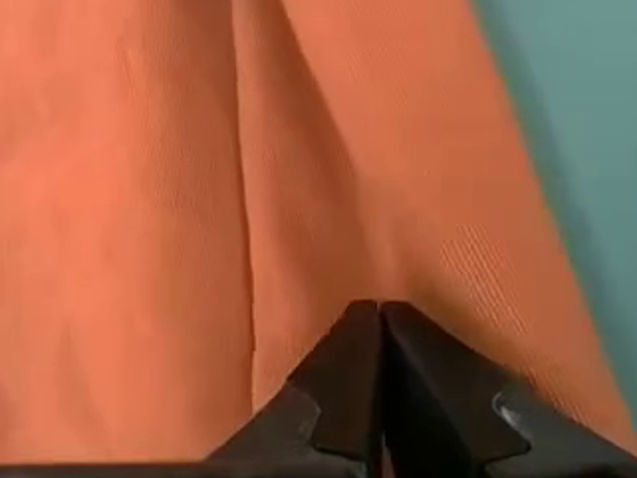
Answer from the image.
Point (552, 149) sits 4.8 in from the camera.
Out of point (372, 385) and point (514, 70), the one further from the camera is point (514, 70).
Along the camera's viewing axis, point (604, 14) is 4.8 in out.
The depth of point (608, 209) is 4.6 in.
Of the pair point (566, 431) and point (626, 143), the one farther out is point (626, 143).
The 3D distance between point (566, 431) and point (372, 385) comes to 0.9 in.
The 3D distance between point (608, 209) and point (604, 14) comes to 1.5 in.
